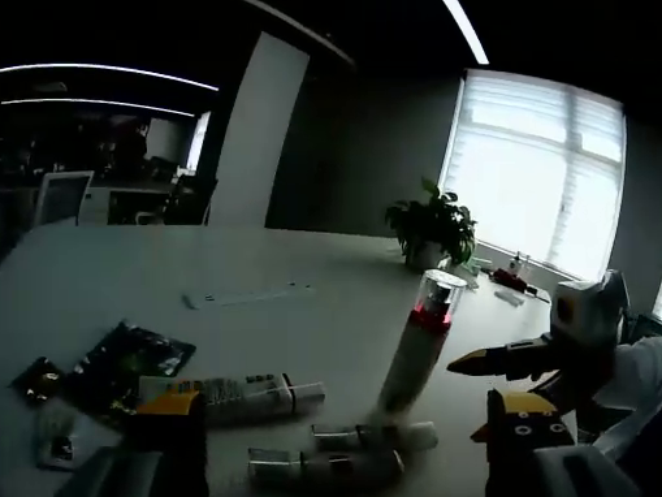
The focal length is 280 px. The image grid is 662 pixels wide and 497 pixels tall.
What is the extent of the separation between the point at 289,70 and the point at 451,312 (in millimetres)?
3258

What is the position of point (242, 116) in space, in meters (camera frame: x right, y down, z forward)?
(-0.922, -1.367, 2.487)

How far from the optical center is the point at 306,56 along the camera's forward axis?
8.871 ft

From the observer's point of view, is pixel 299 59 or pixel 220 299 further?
pixel 299 59

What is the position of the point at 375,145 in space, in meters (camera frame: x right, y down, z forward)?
(0.484, -1.177, 2.918)

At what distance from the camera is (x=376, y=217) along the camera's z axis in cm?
287.1

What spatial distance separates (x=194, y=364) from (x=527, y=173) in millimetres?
2668

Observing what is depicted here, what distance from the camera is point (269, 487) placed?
0.144 m

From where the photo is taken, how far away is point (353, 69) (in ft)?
9.931

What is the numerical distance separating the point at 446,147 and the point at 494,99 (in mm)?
784

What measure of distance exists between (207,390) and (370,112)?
10.944 feet

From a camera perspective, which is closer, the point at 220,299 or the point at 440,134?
the point at 220,299

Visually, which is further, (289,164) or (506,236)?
(289,164)

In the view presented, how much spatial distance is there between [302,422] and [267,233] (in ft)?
2.958

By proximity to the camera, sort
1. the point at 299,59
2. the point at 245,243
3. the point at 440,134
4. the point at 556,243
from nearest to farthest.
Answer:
the point at 245,243 → the point at 556,243 → the point at 440,134 → the point at 299,59

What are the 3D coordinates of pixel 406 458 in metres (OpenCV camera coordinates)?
(0.068, 0.195, 0.192)

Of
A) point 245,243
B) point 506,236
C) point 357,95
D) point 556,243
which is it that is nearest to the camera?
point 245,243

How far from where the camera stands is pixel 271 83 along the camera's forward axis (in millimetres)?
2557

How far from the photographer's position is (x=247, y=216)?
2.900m

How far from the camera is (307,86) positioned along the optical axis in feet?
11.826

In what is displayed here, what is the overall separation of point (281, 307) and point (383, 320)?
193 millimetres

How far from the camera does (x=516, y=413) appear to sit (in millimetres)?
69

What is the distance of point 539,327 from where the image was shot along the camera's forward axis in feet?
2.151
